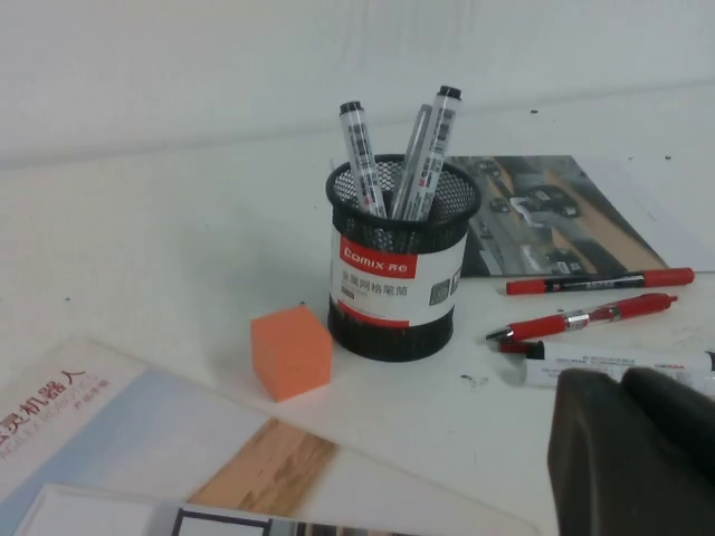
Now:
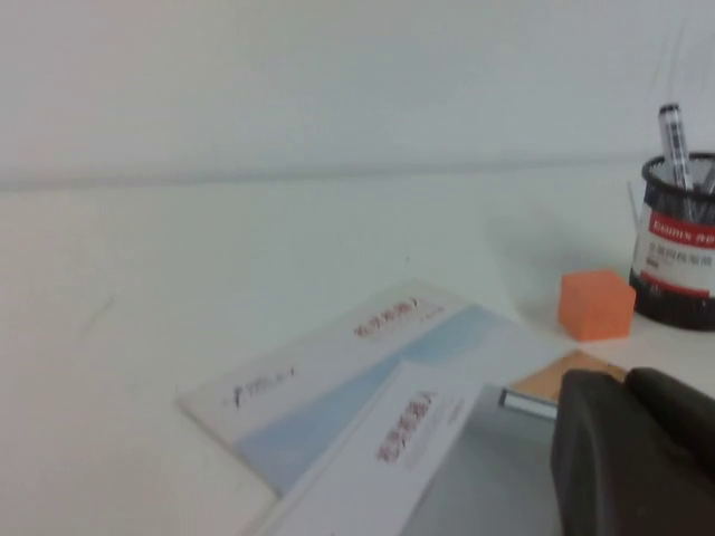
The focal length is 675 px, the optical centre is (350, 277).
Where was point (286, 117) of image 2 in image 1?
out of view
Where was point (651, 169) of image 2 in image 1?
[337, 181]
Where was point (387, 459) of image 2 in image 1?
out of view
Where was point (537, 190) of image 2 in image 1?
[233, 182]
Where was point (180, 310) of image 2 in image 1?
out of view
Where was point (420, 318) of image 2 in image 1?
[77, 402]
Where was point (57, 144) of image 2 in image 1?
out of view
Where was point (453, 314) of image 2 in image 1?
[122, 387]
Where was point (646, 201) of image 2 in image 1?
[334, 223]
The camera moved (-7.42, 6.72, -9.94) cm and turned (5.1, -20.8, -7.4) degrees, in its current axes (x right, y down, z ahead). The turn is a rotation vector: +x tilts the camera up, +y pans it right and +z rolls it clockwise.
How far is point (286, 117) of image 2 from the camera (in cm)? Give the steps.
In image 1: out of view, so can't triangulate
Depth ≈ 78.2 cm
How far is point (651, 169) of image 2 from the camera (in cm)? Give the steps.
In image 1: (337, 181)
Lens distortion: small
Without the rotation = (337, 181) rotated by (-5.1, 20.8, 7.4) degrees = (600, 254)
Parallax in y = 254 - 169 = 85 px
Pixels from centre = 254 - 277 = -23 px
Depth = (focal length × move down - pixels from centre × move ahead) / parallax = (675 × 6.72 - (-23) × (-9.94)) / 85 = (4536 - 228.62) / 85 = 4307.38 / 85 = 50.7 cm
